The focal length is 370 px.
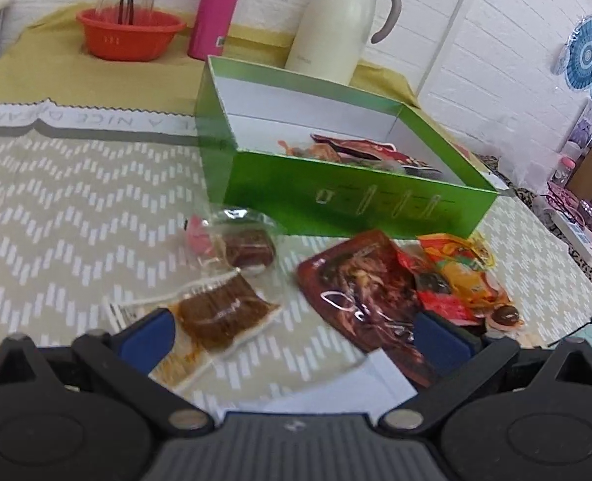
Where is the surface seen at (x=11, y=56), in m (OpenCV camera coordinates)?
(-0.426, -0.266, 0.369)

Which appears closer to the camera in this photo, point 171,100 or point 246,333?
point 246,333

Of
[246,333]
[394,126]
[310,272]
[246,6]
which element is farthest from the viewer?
[246,6]

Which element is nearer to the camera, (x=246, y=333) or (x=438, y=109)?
(x=246, y=333)

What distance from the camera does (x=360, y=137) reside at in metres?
0.49

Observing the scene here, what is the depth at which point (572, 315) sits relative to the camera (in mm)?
347

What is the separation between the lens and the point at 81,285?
0.19m

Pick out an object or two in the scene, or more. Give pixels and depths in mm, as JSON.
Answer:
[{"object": "brown snack pack", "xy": [216, 314], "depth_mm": 185}, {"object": "green box", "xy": [351, 187], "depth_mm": 266}]

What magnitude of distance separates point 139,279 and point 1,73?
397mm

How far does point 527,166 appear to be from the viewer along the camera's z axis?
891 mm

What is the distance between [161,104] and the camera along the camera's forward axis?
1.252 ft

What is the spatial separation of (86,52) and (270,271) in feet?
1.58

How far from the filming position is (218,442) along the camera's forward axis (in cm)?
5.4

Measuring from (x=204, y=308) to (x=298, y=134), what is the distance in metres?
0.30

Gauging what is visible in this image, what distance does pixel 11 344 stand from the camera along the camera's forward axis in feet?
0.24

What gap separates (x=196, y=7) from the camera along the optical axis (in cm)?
56.5

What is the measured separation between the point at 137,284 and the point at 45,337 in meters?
0.07

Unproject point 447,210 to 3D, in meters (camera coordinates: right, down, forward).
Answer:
(0.143, -0.027, 0.324)
